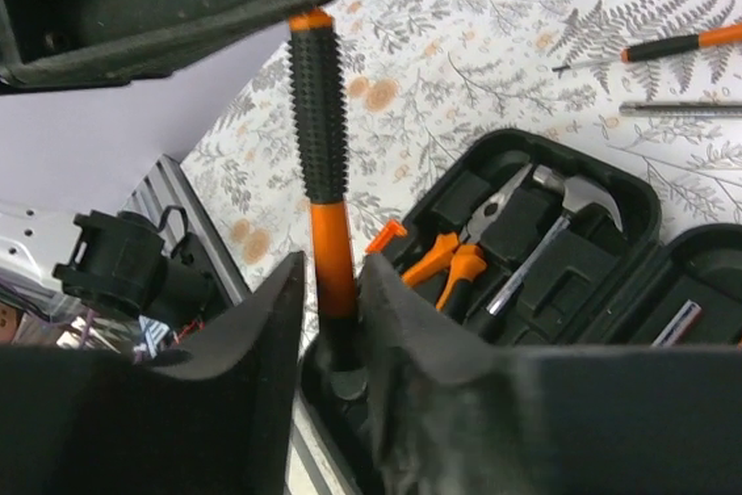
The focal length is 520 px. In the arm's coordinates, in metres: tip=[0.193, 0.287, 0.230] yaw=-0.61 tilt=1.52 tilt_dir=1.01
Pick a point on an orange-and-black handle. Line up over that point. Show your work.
Orange-and-black handle: pixel (319, 114)
Spot straight below the gripper: (573, 413)
Error right in the picture: about 0.025 m, after correcting for the viewing angle (in raw pixels, the point is left of the landing spot)
Error up in the picture: about 0.014 m
Picture right, in the arm's axes = (cos(yaw), sin(yaw)) = (cos(-0.61), sin(-0.61)) = (0.820, -0.573)
Picture up, in the arm's axes = (-sin(yaw), cos(yaw)) = (0.573, 0.820)
Move = error right * picture right + error up * picture up = 0.025 * (0.820, -0.573) + 0.014 * (0.573, 0.820) = (0.029, -0.003) m
Goal = tip + move = (0.193, 0.287) + (0.029, -0.003) = (0.222, 0.284) m
Distance to move = sqrt(0.029^2 + (-0.003)^2) = 0.029 m
Already lined up (within 0.02 m)? 0.029 >= 0.02, so no
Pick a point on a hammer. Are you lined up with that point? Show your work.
Hammer: pixel (567, 200)
Spot straight below the gripper: (573, 413)
Error right in the picture: about 0.035 m
Error up in the picture: about 0.119 m
Picture right, in the arm's axes = (cos(yaw), sin(yaw)) = (cos(-0.61), sin(-0.61)) = (0.820, -0.573)
Picture up, in the arm's axes = (-sin(yaw), cos(yaw)) = (0.573, 0.820)
Move = error right * picture right + error up * picture up = 0.035 * (0.820, -0.573) + 0.119 * (0.573, 0.820) = (0.097, 0.078) m
Goal = tip + move = (0.193, 0.287) + (0.097, 0.078) = (0.290, 0.365) m
Distance to move = sqrt(0.097^2 + 0.078^2) = 0.124 m
Lined up (within 0.02 m)? 0.124 >= 0.02, so no
